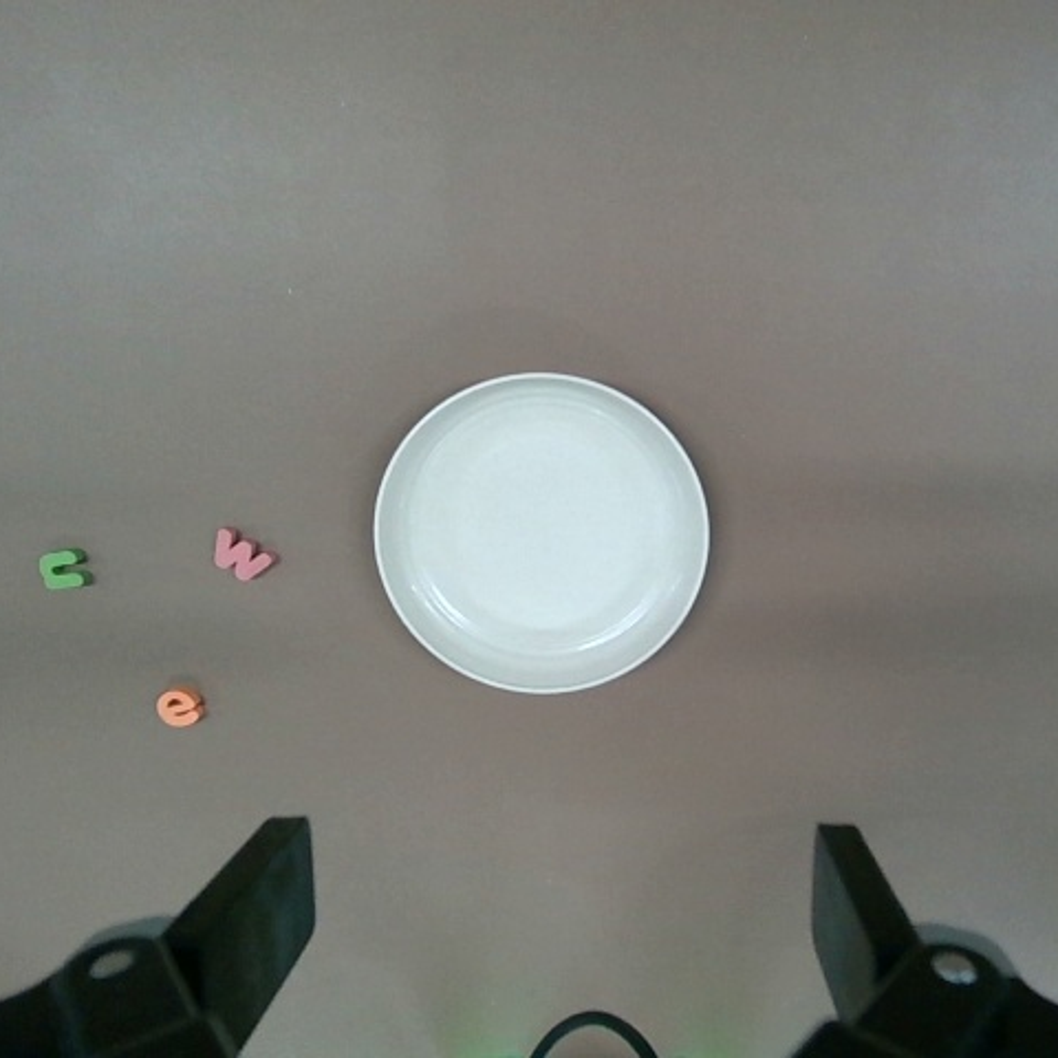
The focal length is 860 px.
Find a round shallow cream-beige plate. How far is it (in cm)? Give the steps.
Position in the image: (541, 505)
Endpoints: (375, 534), (708, 534)
Apparent size = 708 - 375 = 333 px
Real size ≈ 19.8 cm
Depth = focal length × real size / apparent size = 860 × 19.8 / 333 = 51.1 cm
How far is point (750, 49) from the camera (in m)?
0.460
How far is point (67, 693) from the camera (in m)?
0.553
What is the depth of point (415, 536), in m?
0.518
